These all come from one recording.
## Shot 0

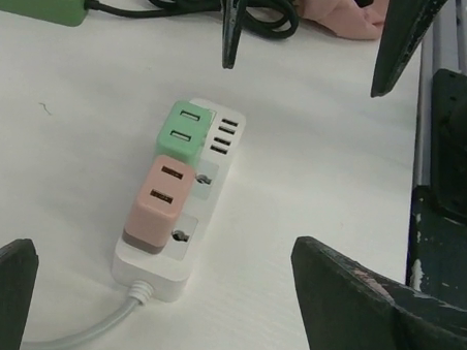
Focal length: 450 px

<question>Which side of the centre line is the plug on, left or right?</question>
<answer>left</answer>
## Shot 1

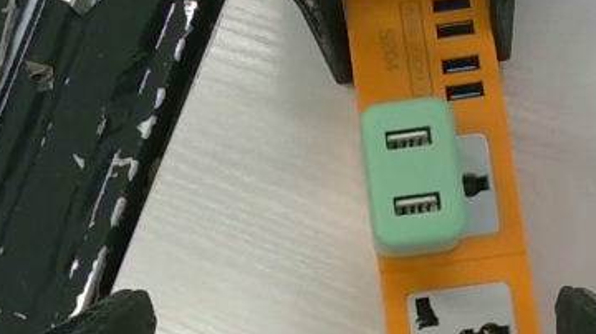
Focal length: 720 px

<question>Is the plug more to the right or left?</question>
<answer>right</answer>
